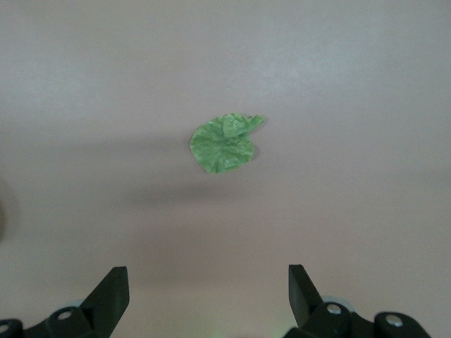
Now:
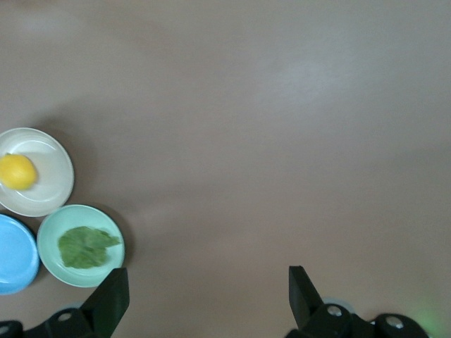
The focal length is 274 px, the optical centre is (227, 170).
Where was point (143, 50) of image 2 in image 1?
[27, 15]
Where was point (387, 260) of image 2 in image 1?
[262, 296]
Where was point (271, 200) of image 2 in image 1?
[152, 211]
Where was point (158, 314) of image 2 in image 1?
[28, 296]
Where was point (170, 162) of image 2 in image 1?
[51, 149]
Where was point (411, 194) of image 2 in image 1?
[299, 237]
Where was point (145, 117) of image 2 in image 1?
[26, 94]
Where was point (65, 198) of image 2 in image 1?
out of view
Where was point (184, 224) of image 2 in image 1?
[60, 215]
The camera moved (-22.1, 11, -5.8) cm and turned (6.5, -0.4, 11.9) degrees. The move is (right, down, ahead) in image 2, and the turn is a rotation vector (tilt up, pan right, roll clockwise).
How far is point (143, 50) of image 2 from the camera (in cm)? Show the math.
Match in image 1: (27, 15)
Lens distortion: small
Without the rotation = (27, 15) rotated by (-6.5, 0.4, -11.9) degrees = (16, 95)
Shift in x = 16 - 143 = -127 px
Pixels from centre = 16 - 227 = -211 px
Depth = (focal length · move right - pixels from centre · move ahead) / shift = (274 · (-22.1) - (-211) · (-5.8)) / (-127) = (-6055.4 - 1223.8) / (-127) = -7279.2 / (-127) = 57.3 cm
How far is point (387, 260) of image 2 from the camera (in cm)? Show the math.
Match in image 1: (262, 296)
Lens distortion: small
Without the rotation = (262, 296) rotated by (-6.5, 0.4, -11.9) degrees = (296, 325)
Shift in x = 296 - 387 = -91 px
Pixels from centre = 296 - 227 = 69 px
Depth = (focal length · move right - pixels from centre · move ahead) / shift = (274 · (-22.1) - 69 · (-5.8)) / (-91) = (-6055.4 - (-400.2)) / (-91) = -5655.2 / (-91) = 62.1 cm
